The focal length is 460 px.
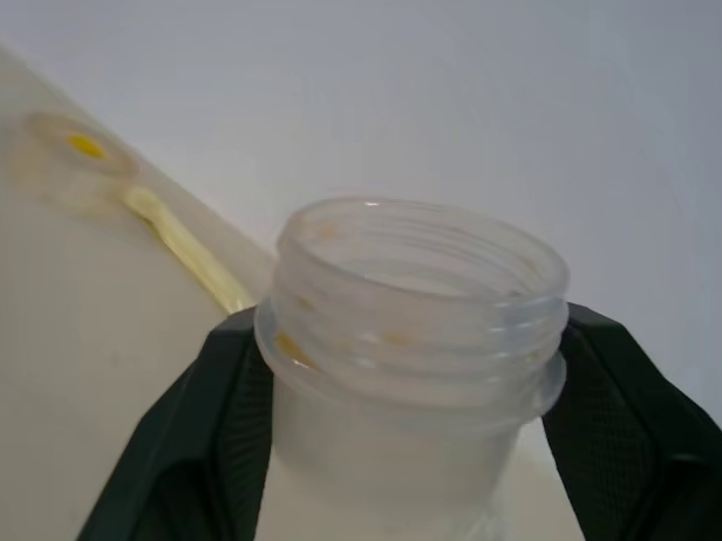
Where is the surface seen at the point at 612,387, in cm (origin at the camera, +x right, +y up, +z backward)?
(3.6, -1.7, -6.6)

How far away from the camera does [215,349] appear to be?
71mm

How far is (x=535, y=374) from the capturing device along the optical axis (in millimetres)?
72

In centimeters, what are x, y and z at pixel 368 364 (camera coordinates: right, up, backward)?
(0.1, -1.4, -6.8)

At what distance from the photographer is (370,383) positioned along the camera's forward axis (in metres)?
0.067

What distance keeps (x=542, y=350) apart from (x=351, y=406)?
3.1cm

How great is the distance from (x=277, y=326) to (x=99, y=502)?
0.109 feet

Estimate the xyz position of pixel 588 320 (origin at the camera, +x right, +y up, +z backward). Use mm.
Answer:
(37, -8, -76)

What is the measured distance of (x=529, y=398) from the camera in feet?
0.235

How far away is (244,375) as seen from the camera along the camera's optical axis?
0.217 feet

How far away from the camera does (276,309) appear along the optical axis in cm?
7.7

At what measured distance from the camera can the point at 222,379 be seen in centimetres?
6.5

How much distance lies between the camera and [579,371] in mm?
73

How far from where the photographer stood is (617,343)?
0.071 m
